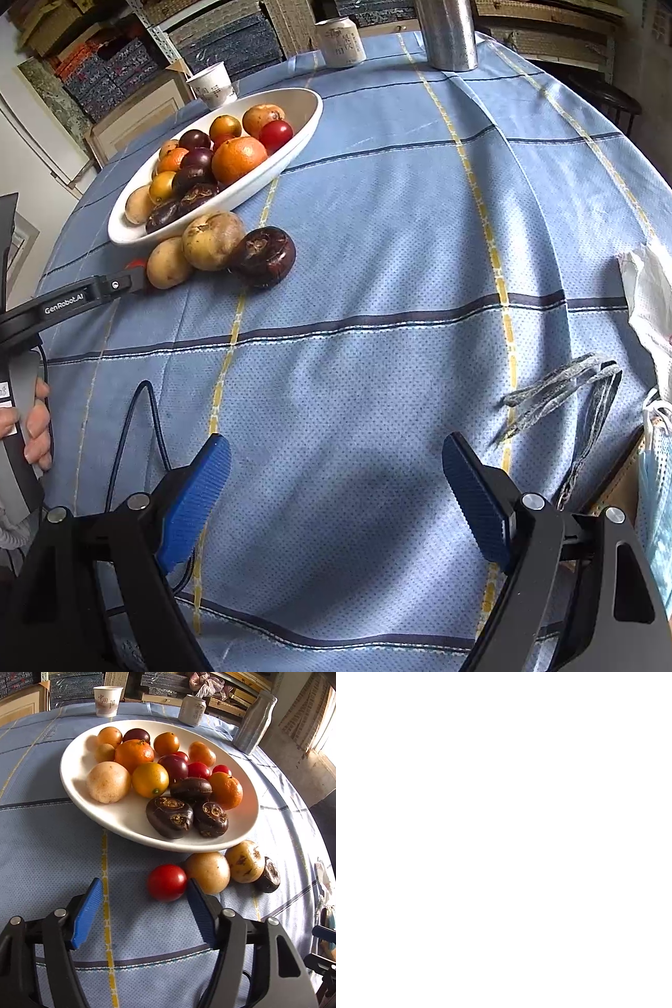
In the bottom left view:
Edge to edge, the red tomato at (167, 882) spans 2.9 cm.
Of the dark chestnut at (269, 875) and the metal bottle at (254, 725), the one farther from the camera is the metal bottle.
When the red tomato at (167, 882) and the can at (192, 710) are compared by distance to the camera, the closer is the red tomato.
